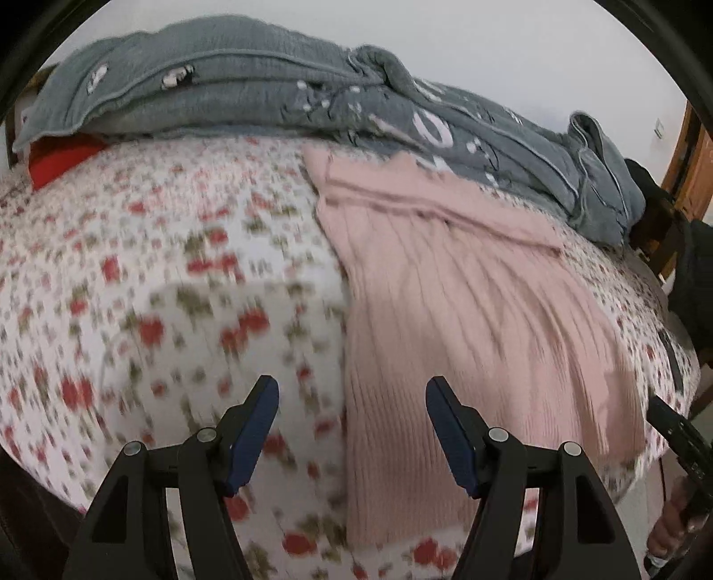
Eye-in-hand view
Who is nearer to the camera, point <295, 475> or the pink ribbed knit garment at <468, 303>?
Point <295, 475>.
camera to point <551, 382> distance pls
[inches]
~6.6 in.
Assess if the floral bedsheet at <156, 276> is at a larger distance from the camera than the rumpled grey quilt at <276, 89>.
No.
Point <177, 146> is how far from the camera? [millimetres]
~375 mm.
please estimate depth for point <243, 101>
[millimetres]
~365 mm.
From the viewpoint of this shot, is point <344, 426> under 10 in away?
Yes.
